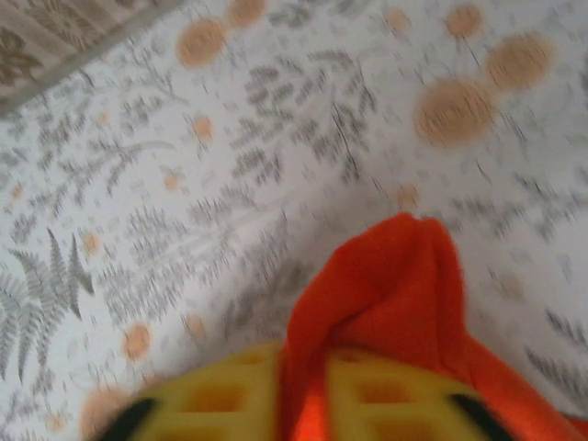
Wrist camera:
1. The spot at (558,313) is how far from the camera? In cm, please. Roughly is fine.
I'd say 16 centimeters.
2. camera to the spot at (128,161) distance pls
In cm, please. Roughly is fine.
It's 26 centimeters away.
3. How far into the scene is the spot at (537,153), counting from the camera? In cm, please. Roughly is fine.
It's about 18 centimeters away.
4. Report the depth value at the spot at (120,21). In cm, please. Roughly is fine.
Approximately 31 centimeters.
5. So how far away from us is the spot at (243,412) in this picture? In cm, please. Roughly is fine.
Looks like 6 centimeters.
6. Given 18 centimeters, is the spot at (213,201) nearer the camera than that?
no
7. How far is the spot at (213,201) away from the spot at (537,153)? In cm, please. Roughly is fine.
~18 centimeters
